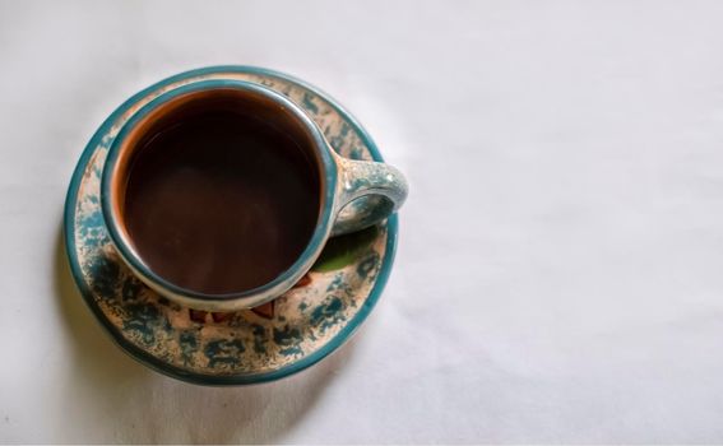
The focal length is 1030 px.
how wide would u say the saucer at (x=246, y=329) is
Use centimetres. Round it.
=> 14 cm.
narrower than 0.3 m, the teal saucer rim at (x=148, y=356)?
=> Yes.
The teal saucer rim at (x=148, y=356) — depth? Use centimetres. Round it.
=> 43 cm.
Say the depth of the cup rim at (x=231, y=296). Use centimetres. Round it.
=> 39 cm.
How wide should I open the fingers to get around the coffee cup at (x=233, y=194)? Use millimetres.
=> 92 mm.
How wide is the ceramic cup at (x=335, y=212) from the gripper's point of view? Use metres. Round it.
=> 0.09 m.
